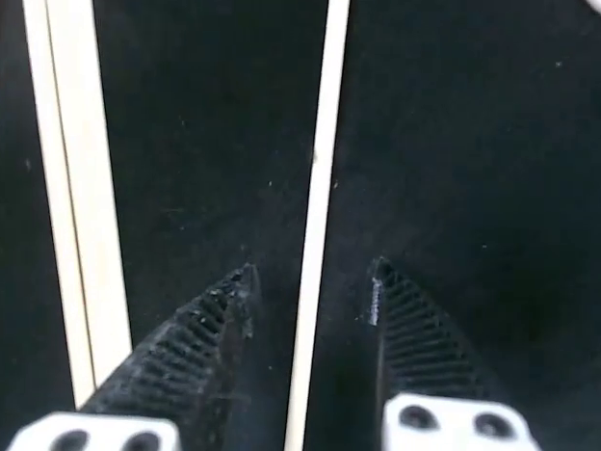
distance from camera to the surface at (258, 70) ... 0.137 meters.
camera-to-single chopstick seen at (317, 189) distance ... 0.146 meters.
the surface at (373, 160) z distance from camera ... 0.144 meters.
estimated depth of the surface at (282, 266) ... 0.149 meters.
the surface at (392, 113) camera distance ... 0.141 meters.
